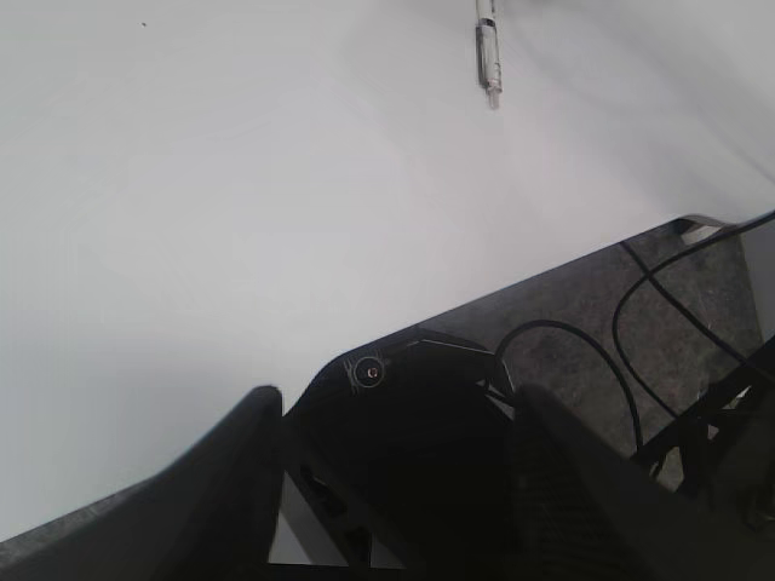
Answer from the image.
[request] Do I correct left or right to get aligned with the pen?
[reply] right
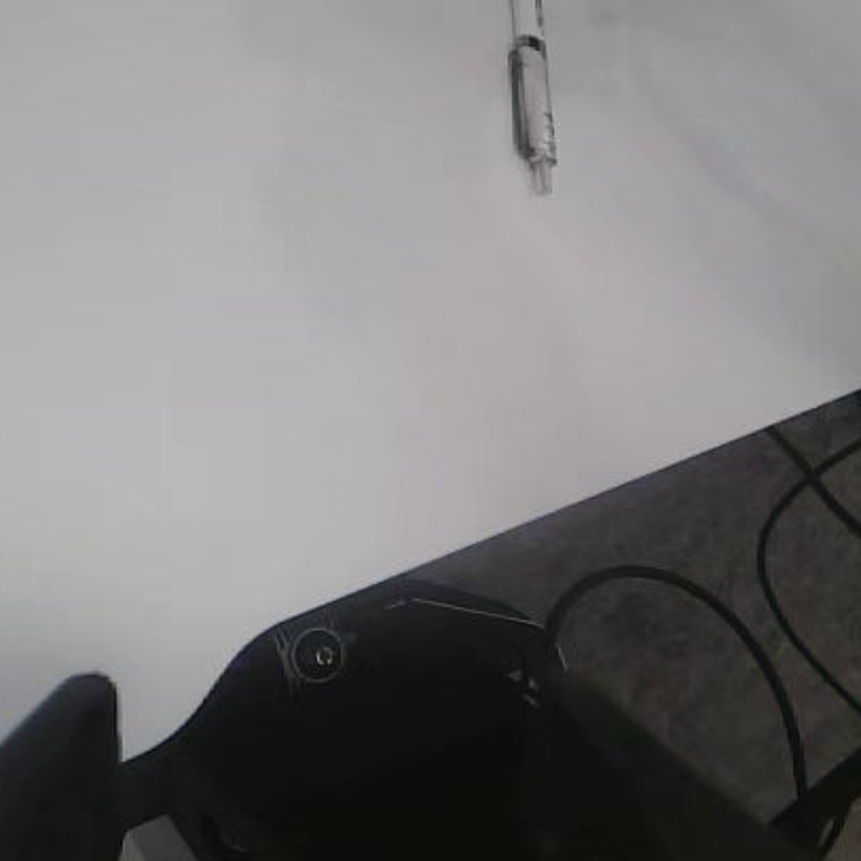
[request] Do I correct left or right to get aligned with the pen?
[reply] right
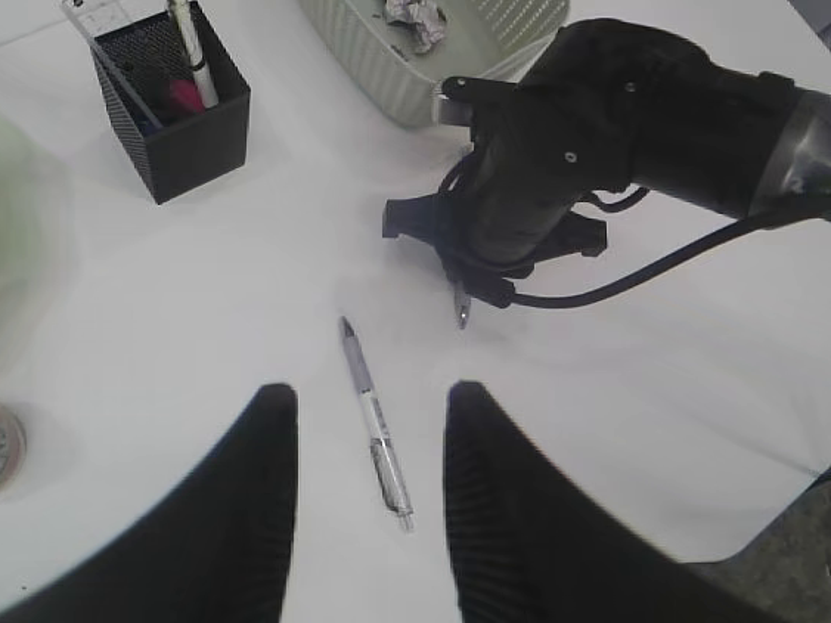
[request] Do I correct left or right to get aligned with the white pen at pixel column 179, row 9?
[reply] left
